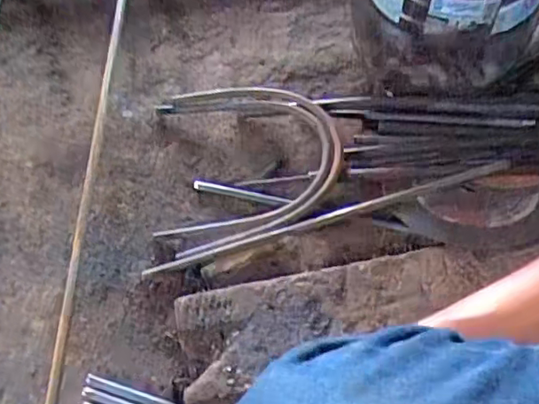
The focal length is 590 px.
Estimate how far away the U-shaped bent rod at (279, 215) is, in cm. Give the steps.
Edges: (157, 110), (324, 110)
Actual size ~ 21.8 cm
Size in the image = 324 - 157 = 167 px
Distance from the camera = focal length * actual size / size in the image = 590 * 21.8 / 167 = 77.0 cm
